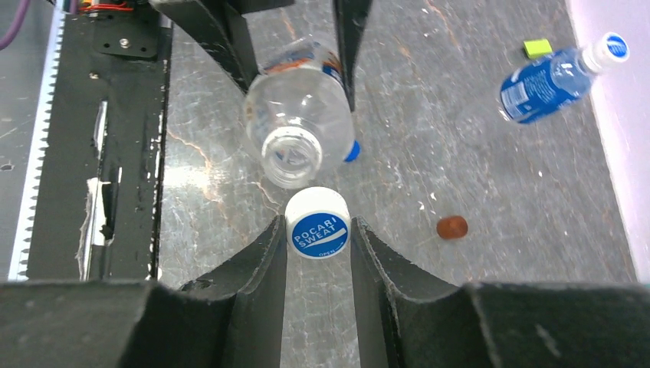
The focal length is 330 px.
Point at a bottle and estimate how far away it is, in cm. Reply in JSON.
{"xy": [551, 82], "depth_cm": 34.6}
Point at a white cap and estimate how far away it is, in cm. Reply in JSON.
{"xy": [316, 215], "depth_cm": 13.7}
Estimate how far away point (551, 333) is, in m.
0.032
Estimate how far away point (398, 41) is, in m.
0.513
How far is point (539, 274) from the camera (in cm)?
47.7
